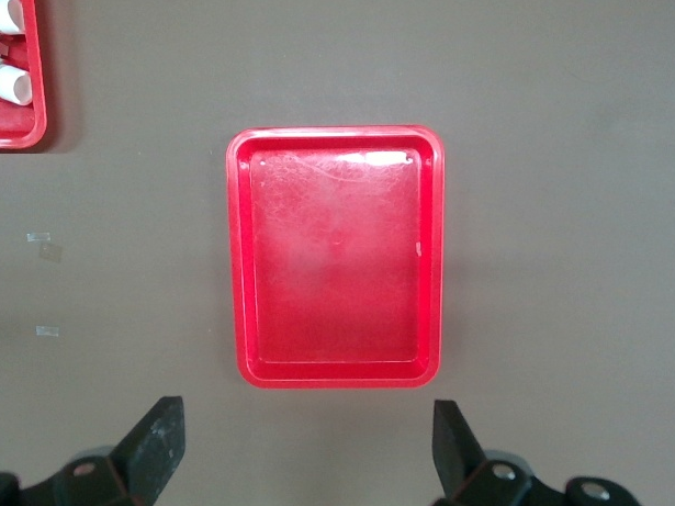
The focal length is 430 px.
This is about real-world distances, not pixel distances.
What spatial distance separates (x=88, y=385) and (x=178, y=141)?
1.214 ft

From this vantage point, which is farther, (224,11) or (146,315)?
(146,315)

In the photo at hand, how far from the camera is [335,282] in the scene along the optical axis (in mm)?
567

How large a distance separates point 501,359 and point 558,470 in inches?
7.51

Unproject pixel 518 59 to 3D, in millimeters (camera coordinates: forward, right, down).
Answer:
(520, 224, -239)

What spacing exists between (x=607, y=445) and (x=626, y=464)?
0.136 feet

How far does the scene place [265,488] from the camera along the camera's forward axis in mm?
618

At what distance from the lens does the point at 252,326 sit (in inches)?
22.42

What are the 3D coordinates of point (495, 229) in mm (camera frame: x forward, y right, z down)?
(551, 206, -30)

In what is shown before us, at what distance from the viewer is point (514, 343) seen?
0.573 meters

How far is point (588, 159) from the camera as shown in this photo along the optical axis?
1.755 feet

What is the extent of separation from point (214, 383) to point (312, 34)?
481 millimetres

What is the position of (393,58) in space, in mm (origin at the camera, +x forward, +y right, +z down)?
(524, 69, -241)

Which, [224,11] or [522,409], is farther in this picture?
[522,409]

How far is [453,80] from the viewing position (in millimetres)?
526

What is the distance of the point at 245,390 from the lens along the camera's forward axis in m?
0.596

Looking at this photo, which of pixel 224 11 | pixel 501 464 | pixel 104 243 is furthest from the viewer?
pixel 104 243

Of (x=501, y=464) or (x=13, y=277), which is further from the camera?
(x=13, y=277)

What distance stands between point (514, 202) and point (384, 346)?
255 mm

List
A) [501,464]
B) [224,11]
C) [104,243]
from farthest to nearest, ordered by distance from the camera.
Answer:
[104,243] > [224,11] > [501,464]

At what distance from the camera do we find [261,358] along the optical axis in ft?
1.910

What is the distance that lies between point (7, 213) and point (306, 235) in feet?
1.327

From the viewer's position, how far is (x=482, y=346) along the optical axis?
1.887 feet
